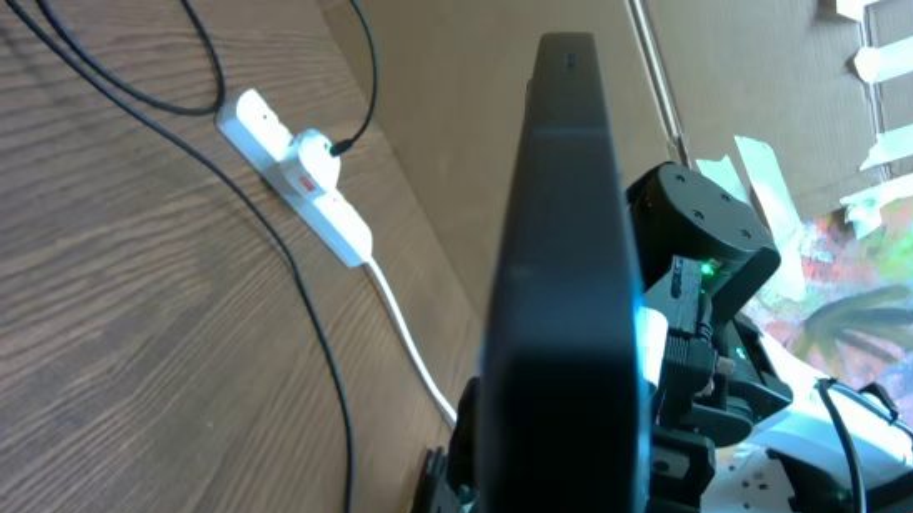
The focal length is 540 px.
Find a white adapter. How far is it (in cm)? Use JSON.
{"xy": [294, 164], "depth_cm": 50.6}
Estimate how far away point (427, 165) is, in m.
0.90
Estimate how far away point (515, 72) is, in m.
0.83
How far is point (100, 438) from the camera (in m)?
0.29
